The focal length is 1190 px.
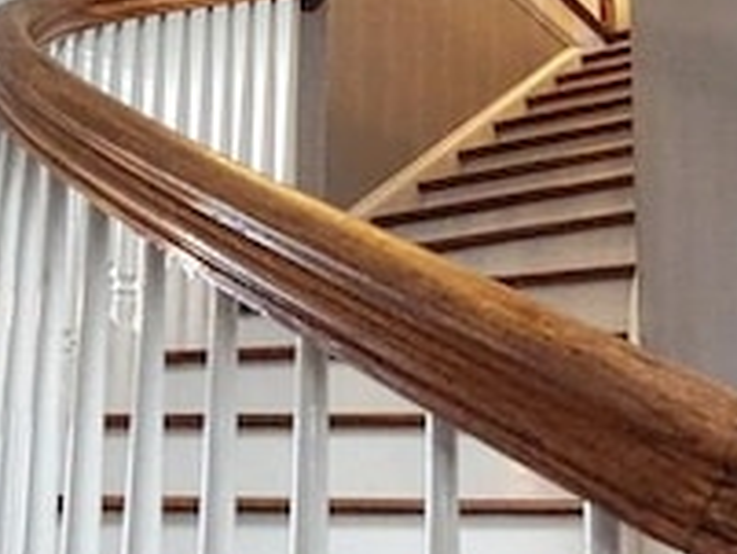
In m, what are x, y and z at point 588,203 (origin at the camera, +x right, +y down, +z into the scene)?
(0.59, -0.19, 3.12)

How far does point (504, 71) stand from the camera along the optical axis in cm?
462

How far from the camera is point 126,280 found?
2.21 meters

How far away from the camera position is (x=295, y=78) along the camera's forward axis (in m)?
3.67

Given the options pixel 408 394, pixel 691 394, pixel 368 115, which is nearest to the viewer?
pixel 691 394

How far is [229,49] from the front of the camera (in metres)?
3.42

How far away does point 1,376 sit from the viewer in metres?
1.27

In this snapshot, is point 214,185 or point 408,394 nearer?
point 408,394

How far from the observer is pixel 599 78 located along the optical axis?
450 centimetres

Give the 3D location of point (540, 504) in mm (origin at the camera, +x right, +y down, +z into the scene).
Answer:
(299, 393, 2005)

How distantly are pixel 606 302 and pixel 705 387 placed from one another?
200cm

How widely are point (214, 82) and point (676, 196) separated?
171 centimetres

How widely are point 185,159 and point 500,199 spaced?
2.44 metres

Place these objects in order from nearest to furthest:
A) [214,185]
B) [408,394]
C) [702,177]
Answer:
[408,394] → [214,185] → [702,177]

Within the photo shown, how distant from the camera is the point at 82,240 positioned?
111 centimetres

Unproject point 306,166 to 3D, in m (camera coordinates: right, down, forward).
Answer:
(-0.18, -0.32, 3.66)

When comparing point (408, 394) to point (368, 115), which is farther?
point (368, 115)

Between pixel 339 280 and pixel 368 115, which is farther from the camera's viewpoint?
pixel 368 115

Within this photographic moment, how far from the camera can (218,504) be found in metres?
0.82

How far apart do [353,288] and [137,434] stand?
0.28 metres

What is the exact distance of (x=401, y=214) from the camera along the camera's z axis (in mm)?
3586

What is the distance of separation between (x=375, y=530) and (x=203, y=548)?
1.14 metres

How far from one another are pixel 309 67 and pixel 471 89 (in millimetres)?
910
